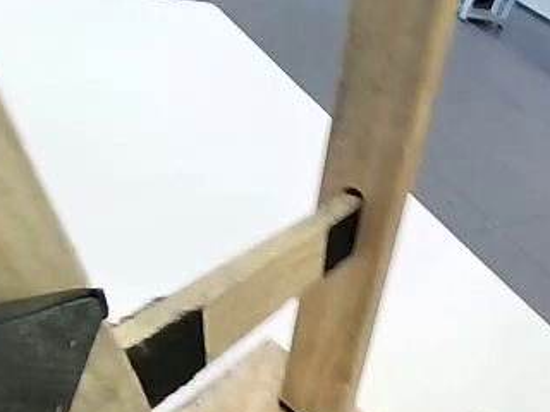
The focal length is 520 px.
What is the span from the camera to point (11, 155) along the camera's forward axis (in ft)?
0.30

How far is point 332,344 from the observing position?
0.22 m

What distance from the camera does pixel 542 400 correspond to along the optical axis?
32.0cm

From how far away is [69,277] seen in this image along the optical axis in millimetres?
95

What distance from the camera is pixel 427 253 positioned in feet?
1.42

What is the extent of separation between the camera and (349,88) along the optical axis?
17.2 cm

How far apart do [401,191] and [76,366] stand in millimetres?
119

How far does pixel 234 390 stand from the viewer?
26.2 centimetres

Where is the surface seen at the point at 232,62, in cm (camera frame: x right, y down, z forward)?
(-4.5, -16.2, 63.9)

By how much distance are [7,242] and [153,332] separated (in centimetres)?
4.2

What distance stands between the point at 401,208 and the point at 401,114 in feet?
0.11

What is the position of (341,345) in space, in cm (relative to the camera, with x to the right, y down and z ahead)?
(2.8, 6.1, 21.9)

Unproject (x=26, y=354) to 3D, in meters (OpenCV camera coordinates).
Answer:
(-0.033, 0.021, 0.076)

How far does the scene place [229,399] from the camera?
25.7 cm

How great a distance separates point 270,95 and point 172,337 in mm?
496

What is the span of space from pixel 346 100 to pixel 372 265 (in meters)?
0.06

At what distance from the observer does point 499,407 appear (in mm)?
307
